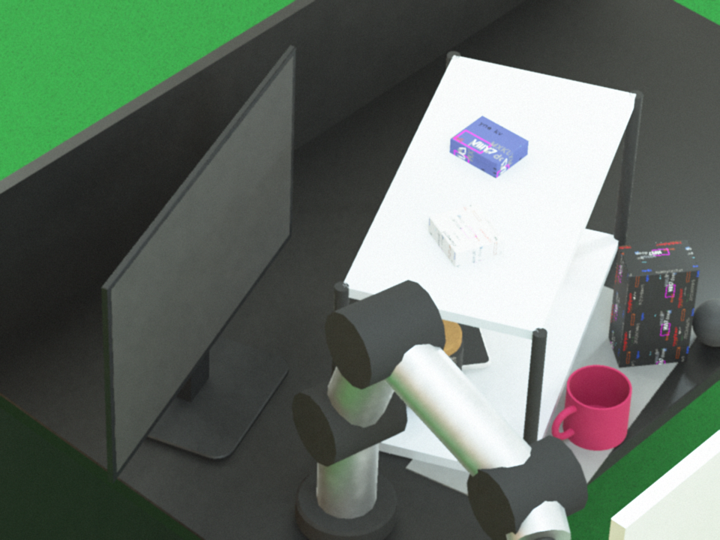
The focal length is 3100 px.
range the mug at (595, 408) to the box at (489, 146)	1.2 feet
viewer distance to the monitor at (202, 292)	13.4 feet
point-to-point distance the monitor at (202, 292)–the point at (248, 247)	0.5 feet
